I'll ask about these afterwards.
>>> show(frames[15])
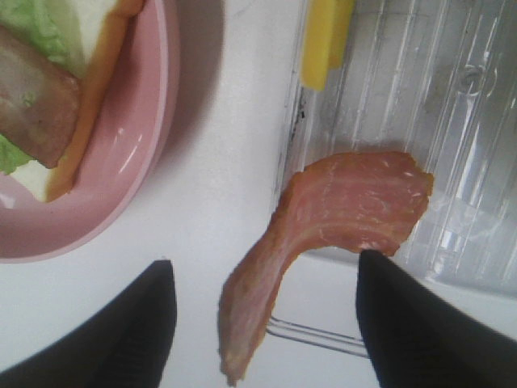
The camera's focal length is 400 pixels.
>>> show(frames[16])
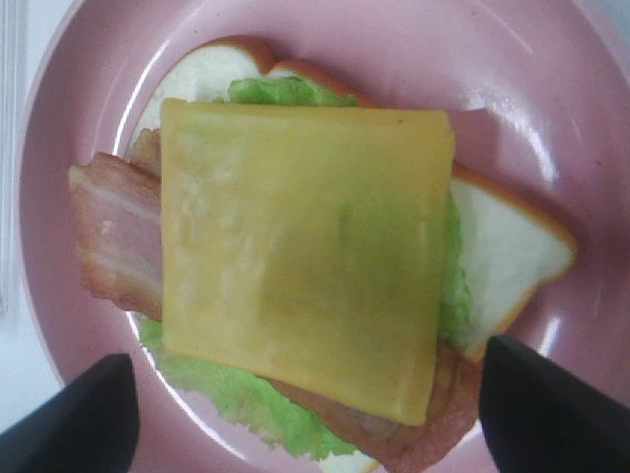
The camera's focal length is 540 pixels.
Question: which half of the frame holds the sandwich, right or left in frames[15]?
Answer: left

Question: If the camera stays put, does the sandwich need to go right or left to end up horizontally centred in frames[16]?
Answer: left

